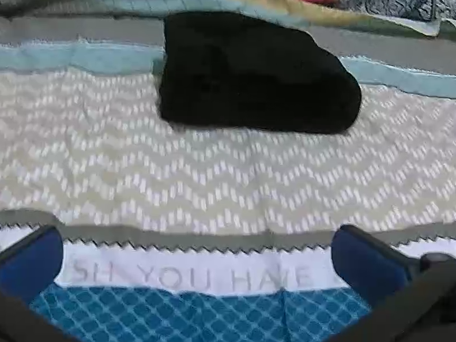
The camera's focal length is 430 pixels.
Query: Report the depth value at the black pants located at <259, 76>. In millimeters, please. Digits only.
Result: 437
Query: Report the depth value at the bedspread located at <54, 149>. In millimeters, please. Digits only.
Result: 398
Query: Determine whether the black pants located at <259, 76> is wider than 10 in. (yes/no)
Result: No.
